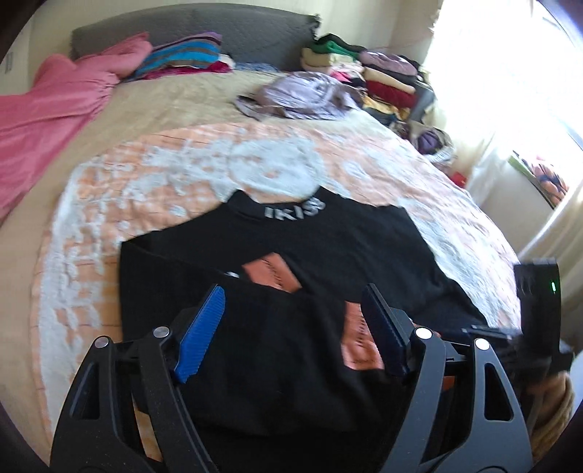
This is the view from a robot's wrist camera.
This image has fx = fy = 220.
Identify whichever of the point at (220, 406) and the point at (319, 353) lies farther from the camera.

The point at (319, 353).

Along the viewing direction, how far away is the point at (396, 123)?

About 1449 mm.

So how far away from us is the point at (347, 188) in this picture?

About 391 mm.

